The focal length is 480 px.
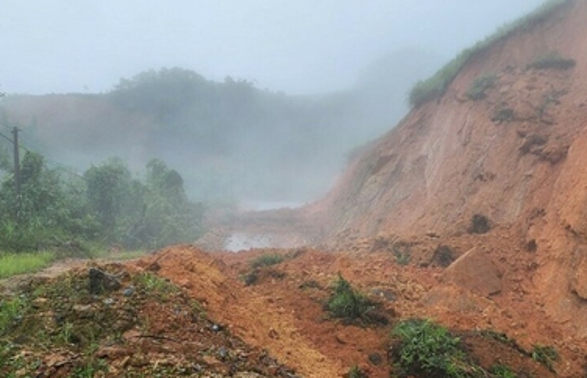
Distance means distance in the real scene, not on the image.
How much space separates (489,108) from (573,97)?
9.65ft

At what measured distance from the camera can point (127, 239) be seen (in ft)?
86.1

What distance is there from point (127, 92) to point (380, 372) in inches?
2870

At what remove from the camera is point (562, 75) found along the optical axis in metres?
17.3

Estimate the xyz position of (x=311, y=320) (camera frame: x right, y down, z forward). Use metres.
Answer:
(0.36, 2.47, 8.90)

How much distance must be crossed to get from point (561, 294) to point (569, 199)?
274cm

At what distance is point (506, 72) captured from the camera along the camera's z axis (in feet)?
62.3

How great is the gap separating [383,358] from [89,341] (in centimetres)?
403

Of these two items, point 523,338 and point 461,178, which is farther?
point 461,178

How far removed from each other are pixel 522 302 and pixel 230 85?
72.6 meters

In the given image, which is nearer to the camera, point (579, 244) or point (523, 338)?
point (523, 338)

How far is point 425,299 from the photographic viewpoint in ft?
33.0

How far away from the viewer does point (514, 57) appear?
19934 mm

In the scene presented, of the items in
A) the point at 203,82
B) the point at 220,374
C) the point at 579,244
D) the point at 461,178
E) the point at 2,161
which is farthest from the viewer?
the point at 203,82

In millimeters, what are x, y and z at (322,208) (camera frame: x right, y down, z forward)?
(1957, 1289, 30896)

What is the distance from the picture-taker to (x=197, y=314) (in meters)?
7.43

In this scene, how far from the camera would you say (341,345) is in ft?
25.5

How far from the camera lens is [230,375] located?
5.24 meters

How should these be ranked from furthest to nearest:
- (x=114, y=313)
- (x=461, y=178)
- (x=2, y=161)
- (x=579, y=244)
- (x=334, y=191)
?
1. (x=334, y=191)
2. (x=2, y=161)
3. (x=461, y=178)
4. (x=579, y=244)
5. (x=114, y=313)

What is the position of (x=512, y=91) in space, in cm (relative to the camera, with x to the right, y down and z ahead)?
(822, -365, 1741)

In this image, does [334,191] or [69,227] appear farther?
[334,191]

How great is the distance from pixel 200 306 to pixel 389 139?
1928 cm

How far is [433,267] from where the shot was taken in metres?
12.4
